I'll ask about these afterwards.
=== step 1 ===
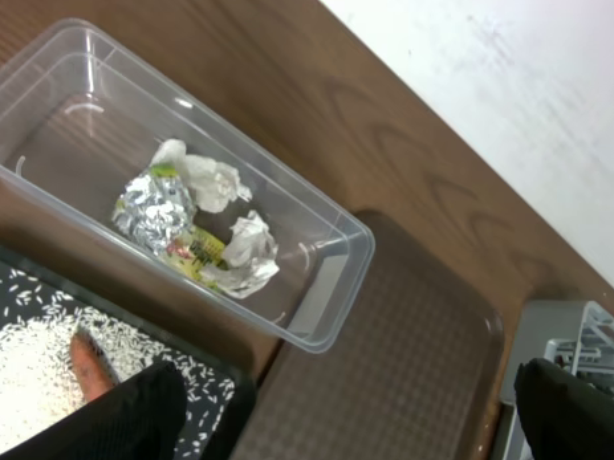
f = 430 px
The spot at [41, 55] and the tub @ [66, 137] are 9.5 centimeters apart.
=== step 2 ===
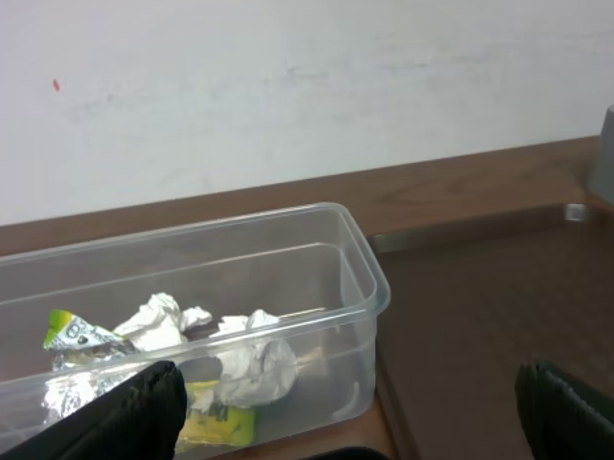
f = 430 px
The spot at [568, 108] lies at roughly 62.9 centimeters from the camera.
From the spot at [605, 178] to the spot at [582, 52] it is 24.3 centimeters.
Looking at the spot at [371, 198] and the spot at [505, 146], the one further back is the spot at [505, 146].
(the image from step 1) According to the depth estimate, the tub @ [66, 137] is 41.3 centimeters from the camera.
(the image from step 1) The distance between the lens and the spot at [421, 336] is 54.8 centimeters.
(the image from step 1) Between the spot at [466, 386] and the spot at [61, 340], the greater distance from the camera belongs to the spot at [466, 386].
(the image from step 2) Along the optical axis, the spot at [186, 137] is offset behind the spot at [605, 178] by 12.0 centimeters.
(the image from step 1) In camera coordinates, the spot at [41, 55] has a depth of 33.2 centimeters.
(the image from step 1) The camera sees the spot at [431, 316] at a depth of 56.2 centimeters.
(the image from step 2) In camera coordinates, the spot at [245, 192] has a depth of 61.4 centimeters.
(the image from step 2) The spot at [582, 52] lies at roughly 59.1 centimeters from the camera.
